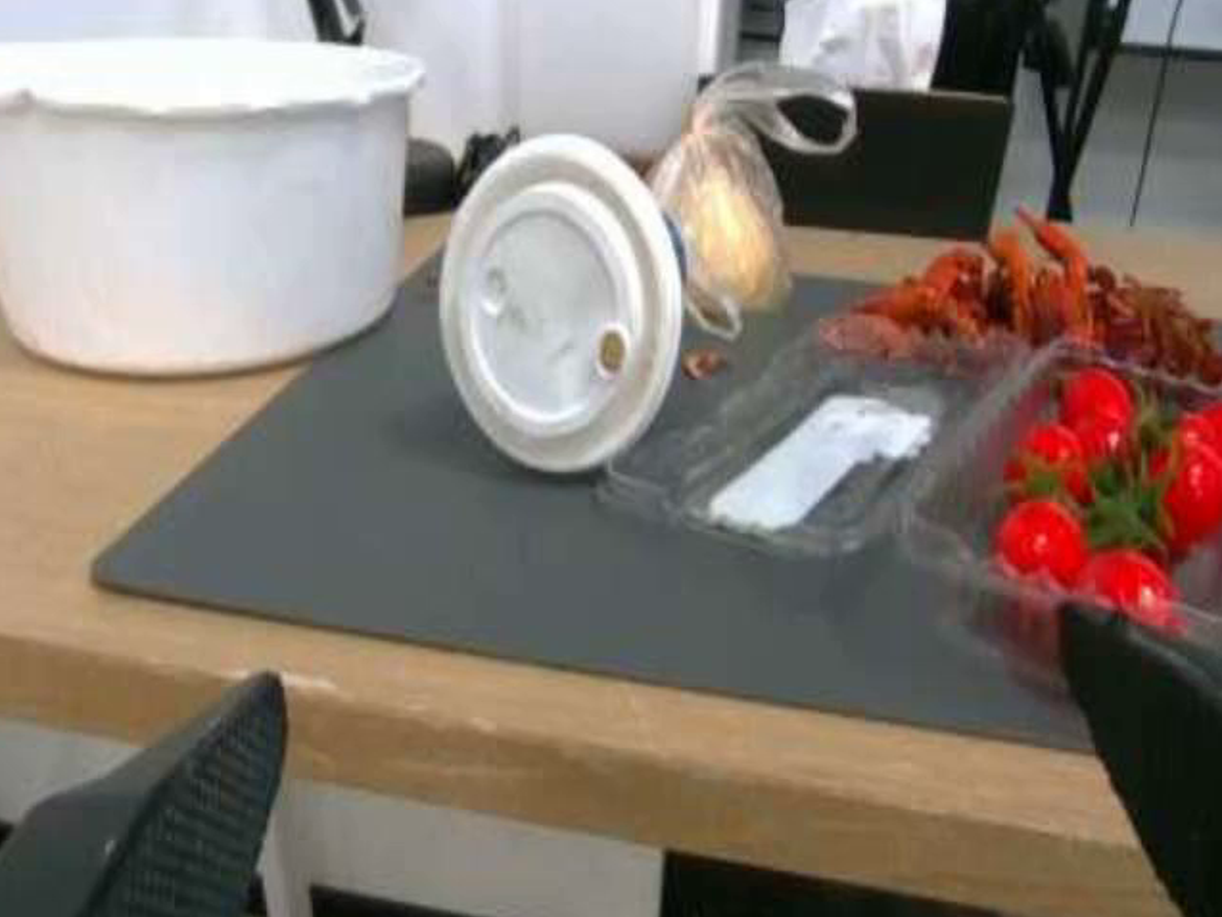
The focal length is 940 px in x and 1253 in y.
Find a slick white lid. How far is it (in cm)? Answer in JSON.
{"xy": [563, 304], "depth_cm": 32.8}
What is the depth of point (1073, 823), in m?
0.222
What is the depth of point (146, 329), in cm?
40.5
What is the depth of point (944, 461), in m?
0.300
